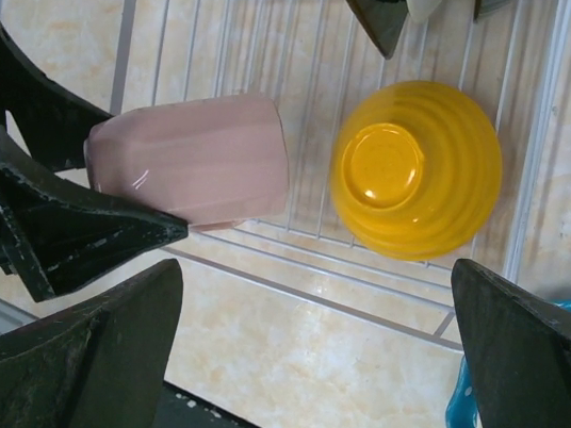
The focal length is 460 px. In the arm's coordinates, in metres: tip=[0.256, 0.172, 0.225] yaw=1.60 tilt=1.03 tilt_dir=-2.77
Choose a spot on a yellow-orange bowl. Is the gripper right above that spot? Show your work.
Yellow-orange bowl: at (414, 179)
Spot straight below the gripper: (464, 250)
Error right in the picture: about -0.012 m
Error up in the picture: about 0.044 m
Picture right, in the arm's axes = (cos(yaw), sin(yaw)) = (cos(1.60), sin(1.60)) = (-0.029, 1.000)
Picture up, in the arm's axes = (-sin(yaw), cos(yaw)) = (-1.000, -0.029)
Move = error right * picture right + error up * picture up = -0.012 * (-0.029, 1.000) + 0.044 * (-1.000, -0.029) = (-0.044, -0.013) m
Goal = tip + move = (0.256, 0.172) + (-0.044, -0.013) = (0.212, 0.159) m
Length of the move = sqrt((-0.044)^2 + (-0.013)^2) = 0.046 m
Lined up (within 0.02 m)? 0.046 >= 0.02, so no
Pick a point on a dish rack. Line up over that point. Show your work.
Dish rack: at (258, 31)
Spot straight below the gripper: (464, 250)
Error right in the picture: about -0.181 m
Error up in the picture: about 0.198 m
Picture right, in the arm's axes = (cos(yaw), sin(yaw)) = (cos(1.60), sin(1.60)) = (-0.029, 1.000)
Picture up, in the arm's axes = (-sin(yaw), cos(yaw)) = (-1.000, -0.029)
Move = error right * picture right + error up * picture up = -0.181 * (-0.029, 1.000) + 0.198 * (-1.000, -0.029) = (-0.193, -0.187) m
Goal = tip + move = (0.256, 0.172) + (-0.193, -0.187) = (0.063, -0.015) m
Length of the move = sqrt((-0.193)^2 + (-0.187)^2) = 0.269 m
Already lined up (within 0.02 m)? 0.269 >= 0.02, so no
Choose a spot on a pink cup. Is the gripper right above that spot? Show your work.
Pink cup: at (189, 158)
Spot straight below the gripper: (464, 250)
Error right in the picture: about -0.119 m
Error up in the picture: about 0.055 m
Picture right, in the arm's axes = (cos(yaw), sin(yaw)) = (cos(1.60), sin(1.60)) = (-0.029, 1.000)
Picture up, in the arm's axes = (-sin(yaw), cos(yaw)) = (-1.000, -0.029)
Move = error right * picture right + error up * picture up = -0.119 * (-0.029, 1.000) + 0.055 * (-1.000, -0.029) = (-0.052, -0.121) m
Goal = tip + move = (0.256, 0.172) + (-0.052, -0.121) = (0.204, 0.051) m
Length of the move = sqrt((-0.052)^2 + (-0.121)^2) = 0.132 m
Lined up (within 0.02 m)? 0.132 >= 0.02, so no
